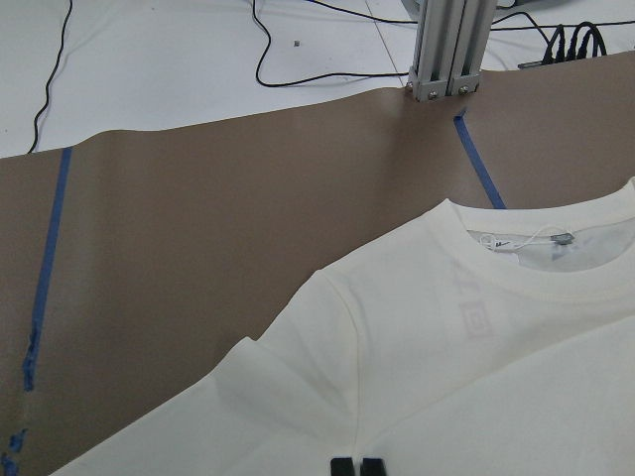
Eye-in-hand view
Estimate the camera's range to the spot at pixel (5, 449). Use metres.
0.315
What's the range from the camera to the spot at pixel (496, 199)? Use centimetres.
40.7
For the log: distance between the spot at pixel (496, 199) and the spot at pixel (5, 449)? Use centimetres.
42.6
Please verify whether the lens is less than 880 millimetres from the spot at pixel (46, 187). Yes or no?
Yes.
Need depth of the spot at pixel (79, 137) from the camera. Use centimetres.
64.6
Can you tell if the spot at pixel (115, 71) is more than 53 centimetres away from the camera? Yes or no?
Yes.
